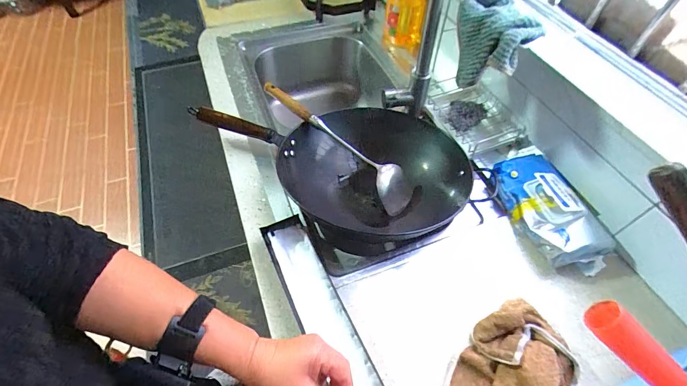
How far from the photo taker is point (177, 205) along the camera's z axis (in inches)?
67.78

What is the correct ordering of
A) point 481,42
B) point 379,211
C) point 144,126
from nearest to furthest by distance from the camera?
1. point 481,42
2. point 379,211
3. point 144,126

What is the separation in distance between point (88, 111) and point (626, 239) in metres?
2.881

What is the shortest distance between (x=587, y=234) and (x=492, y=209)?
15.2cm

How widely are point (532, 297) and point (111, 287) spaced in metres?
0.616

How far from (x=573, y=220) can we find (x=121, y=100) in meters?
2.747

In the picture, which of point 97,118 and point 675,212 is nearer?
point 675,212

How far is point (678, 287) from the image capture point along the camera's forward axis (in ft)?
1.712

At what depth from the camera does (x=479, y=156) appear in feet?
2.321

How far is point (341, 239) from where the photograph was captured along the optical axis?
62.1 centimetres

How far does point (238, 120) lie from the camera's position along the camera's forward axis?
708 millimetres

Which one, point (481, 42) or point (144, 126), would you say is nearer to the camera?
point (481, 42)

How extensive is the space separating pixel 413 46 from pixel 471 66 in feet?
1.475

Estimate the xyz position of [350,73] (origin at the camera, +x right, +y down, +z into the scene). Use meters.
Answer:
(0.023, -0.363, 1.038)

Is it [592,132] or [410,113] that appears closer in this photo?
[592,132]

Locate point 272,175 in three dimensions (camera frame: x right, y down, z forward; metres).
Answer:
(-0.146, -0.035, 0.695)

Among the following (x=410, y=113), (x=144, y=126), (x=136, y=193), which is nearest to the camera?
(x=410, y=113)

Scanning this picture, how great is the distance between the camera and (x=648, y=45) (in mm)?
608

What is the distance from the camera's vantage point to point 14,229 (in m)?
0.270

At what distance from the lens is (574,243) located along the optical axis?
54.4 centimetres

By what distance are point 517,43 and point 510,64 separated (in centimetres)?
3.2

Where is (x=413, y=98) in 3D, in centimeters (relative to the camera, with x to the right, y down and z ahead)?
(15.4, -20.9, 75.0)

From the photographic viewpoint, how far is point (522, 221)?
604 millimetres
